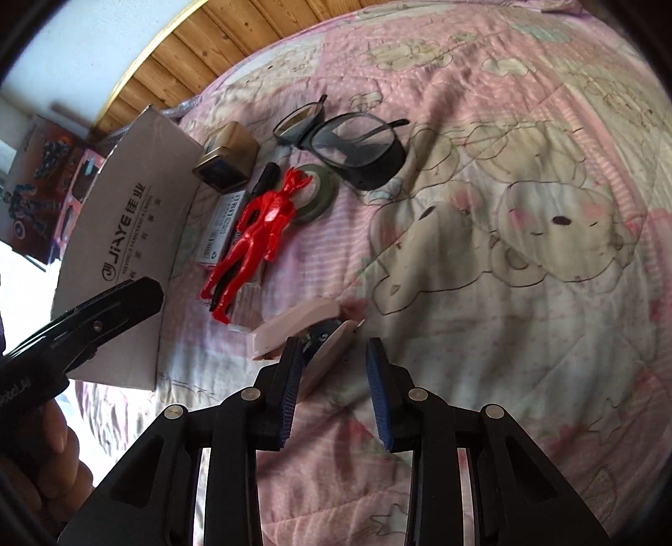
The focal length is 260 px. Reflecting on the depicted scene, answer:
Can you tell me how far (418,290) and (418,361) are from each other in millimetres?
36

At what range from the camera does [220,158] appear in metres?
0.200

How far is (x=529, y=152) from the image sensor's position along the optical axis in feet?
0.390

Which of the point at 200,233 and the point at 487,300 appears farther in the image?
the point at 200,233

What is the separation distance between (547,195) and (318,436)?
194 millimetres

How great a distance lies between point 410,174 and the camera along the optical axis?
15.3cm

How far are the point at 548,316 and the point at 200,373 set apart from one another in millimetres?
237

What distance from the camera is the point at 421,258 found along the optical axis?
0.133 metres

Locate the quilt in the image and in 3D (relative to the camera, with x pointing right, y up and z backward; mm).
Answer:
(504,252), at (90, 14, -114)

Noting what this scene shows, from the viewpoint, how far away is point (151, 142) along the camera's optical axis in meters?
0.210

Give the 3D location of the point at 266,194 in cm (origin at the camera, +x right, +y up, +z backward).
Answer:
(-4.6, 5.8, -17.0)

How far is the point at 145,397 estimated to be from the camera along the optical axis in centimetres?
20.9

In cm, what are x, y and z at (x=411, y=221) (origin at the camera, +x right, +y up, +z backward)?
(4.6, 3.3, -14.4)

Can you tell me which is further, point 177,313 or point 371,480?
point 177,313

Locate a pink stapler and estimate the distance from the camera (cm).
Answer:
[294,326], 12.7 cm

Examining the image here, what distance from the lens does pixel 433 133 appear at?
0.155 m

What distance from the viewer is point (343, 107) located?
209mm

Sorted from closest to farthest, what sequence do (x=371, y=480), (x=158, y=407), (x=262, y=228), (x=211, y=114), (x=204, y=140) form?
(x=371, y=480) < (x=262, y=228) < (x=158, y=407) < (x=204, y=140) < (x=211, y=114)

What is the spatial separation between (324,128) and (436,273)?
0.136 m
